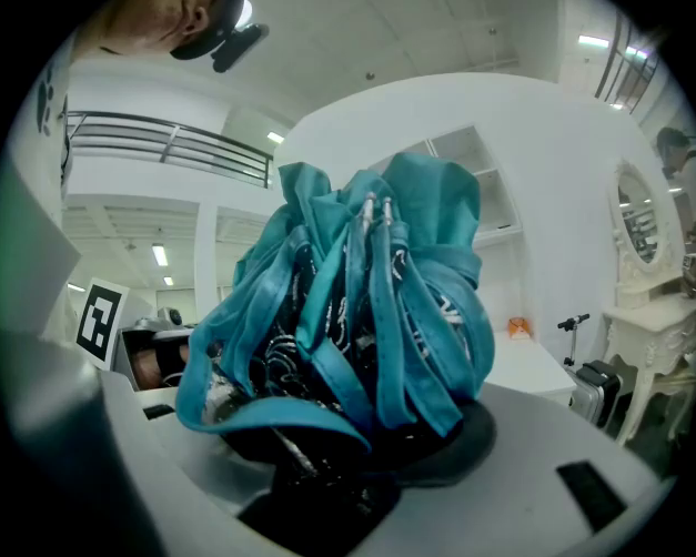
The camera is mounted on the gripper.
Give the depth of the point at (270, 196) relative to the camera.
A. 2.23 m
B. 3.37 m
A
Quick one: the point at (308, 150) or the point at (221, 225), which is farther out from the camera?
A. the point at (308, 150)
B. the point at (221, 225)
B
In this picture, how far from the camera is the point at (207, 228)?
A. 0.79 m
B. 1.58 m
B
The point at (329, 149) — depth?
A. 0.15 m
B. 0.32 m
C. 0.68 m
D. 1.44 m
D
